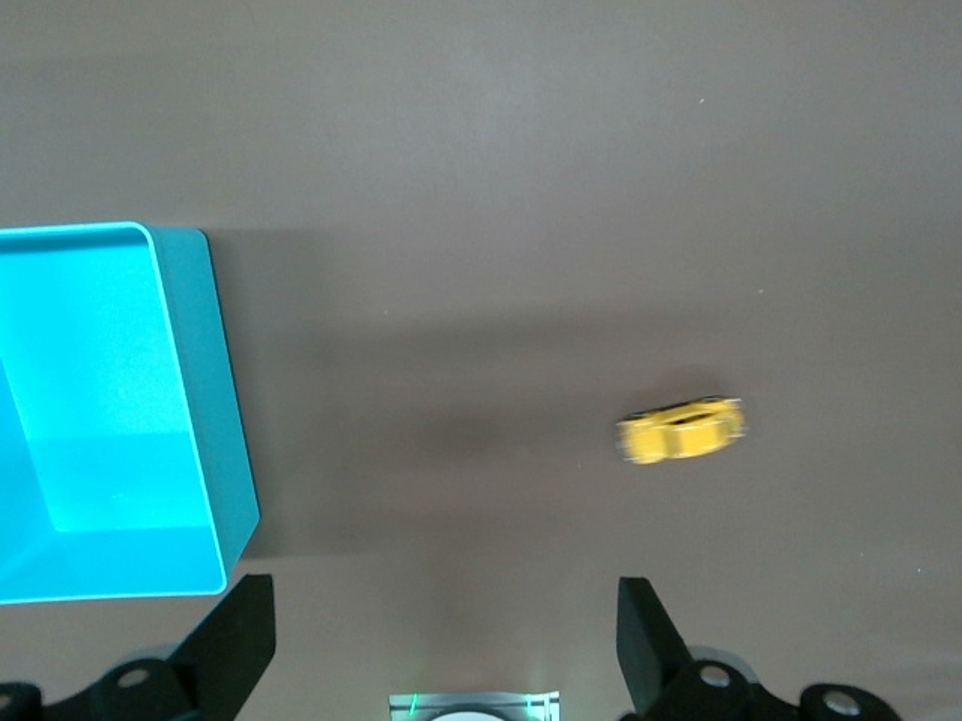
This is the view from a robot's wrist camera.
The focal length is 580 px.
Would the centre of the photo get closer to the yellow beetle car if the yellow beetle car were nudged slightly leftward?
yes
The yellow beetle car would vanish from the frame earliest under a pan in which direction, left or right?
left
